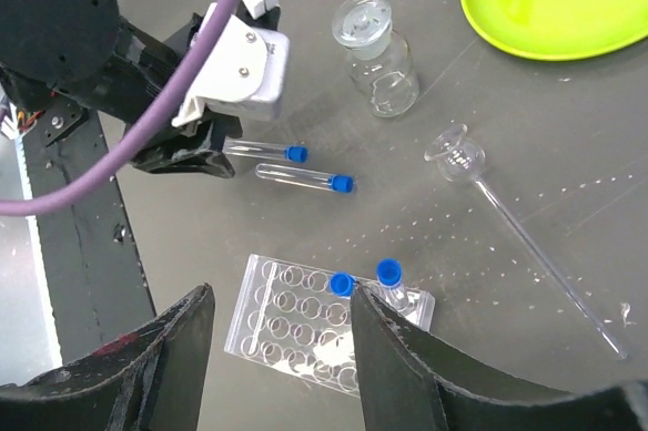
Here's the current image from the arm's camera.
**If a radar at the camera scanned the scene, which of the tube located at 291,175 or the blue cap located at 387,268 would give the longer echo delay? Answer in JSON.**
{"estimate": "the tube"}

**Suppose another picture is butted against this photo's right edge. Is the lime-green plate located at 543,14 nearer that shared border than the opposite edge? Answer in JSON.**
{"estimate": "yes"}

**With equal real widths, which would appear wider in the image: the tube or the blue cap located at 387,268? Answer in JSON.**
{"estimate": "the blue cap"}

